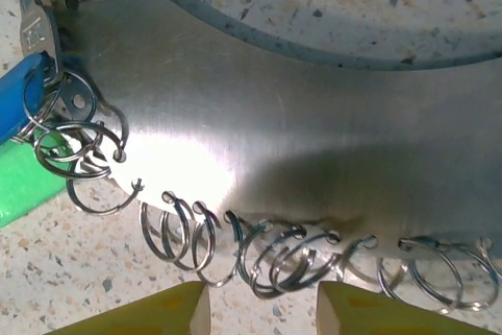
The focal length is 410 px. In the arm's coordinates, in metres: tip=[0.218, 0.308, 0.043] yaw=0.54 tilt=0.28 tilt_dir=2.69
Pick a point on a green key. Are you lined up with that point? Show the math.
Green key: at (8, 183)
Where the gripper would land: (277, 243)
Error right in the image ≈ -0.084 m
Error up in the image ≈ 0.018 m
Image right, in the arm's axes = (cos(yaw), sin(yaw)) = (cos(0.54), sin(0.54)) = (0.858, 0.514)
Image up, in the arm's axes = (-sin(yaw), cos(yaw)) = (-0.514, 0.858)
Move = error right × image right + error up × image up = -0.084 × (0.858, 0.514) + 0.018 × (-0.514, 0.858) = (-0.081, -0.028) m
Goal = tip + move = (0.218, 0.308) + (-0.081, -0.028) = (0.137, 0.280) m
Distance to move = √((-0.081)² + (-0.028)²) = 0.086 m
Lined up (within 0.02 m)? 0.086 ≥ 0.02, so no
